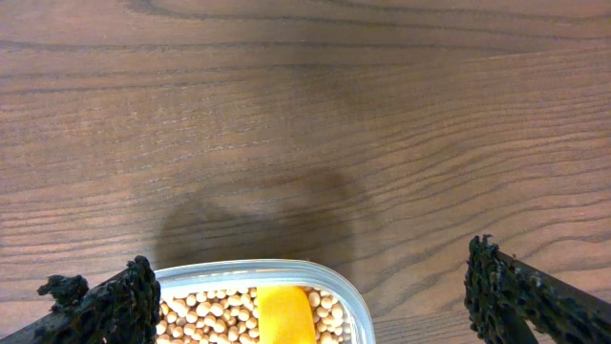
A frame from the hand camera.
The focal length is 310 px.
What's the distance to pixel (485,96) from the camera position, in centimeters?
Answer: 23.7 centimeters
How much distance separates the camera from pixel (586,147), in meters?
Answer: 0.241 meters
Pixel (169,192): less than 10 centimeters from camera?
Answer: nope
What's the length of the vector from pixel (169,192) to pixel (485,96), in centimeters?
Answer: 24.9 centimeters
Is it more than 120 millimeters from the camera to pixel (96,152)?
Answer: yep
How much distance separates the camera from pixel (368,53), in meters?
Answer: 0.233 meters
